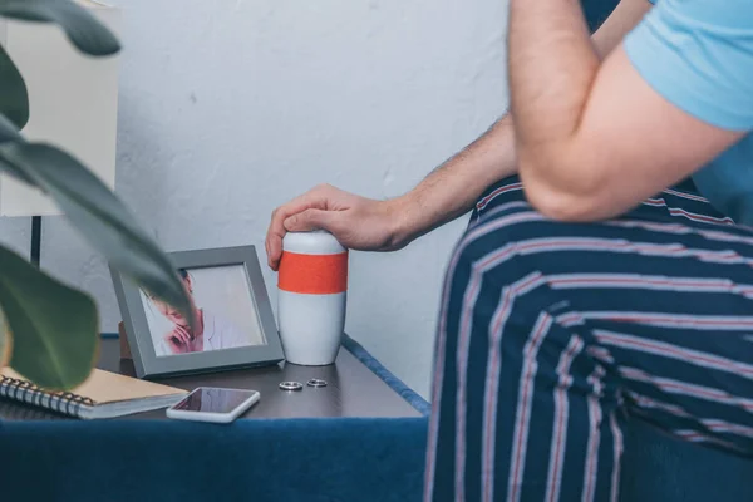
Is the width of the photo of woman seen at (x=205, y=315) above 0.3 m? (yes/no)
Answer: no
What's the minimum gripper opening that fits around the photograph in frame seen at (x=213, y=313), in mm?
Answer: 151 mm
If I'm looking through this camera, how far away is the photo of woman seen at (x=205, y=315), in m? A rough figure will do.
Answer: 1.60 m
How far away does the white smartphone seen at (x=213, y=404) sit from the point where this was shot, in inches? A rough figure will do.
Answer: 55 in
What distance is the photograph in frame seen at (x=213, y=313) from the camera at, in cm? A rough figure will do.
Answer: 160 cm
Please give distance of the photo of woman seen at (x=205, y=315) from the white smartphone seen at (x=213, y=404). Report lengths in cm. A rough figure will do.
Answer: 21 cm
